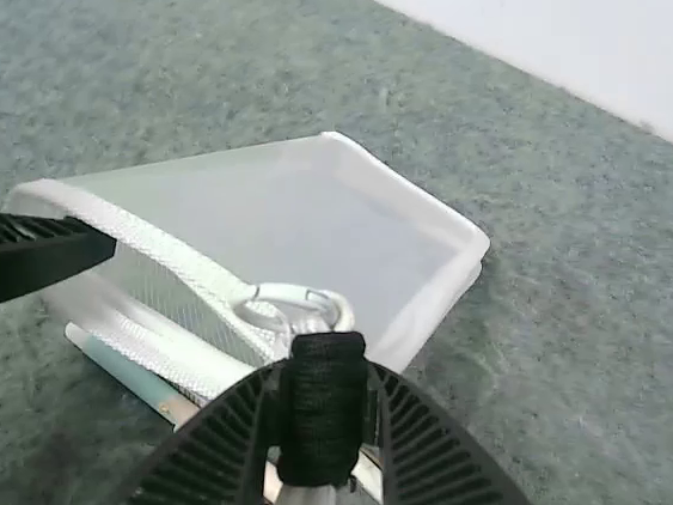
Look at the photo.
What's the distance to point (328, 34) from the camera position in mm? 428
How far is point (402, 399) from where the picture was taken in mm? 115
Which sits in front relative to the camera, point (366, 498) or point (112, 133)? point (366, 498)
How far is it from point (328, 34) over to point (366, 498) in mm? 340
Which is nearer to the camera, would you say: point (323, 457) or point (424, 86)? point (323, 457)
how far point (323, 457) from point (424, 86)
In mm, please. 337
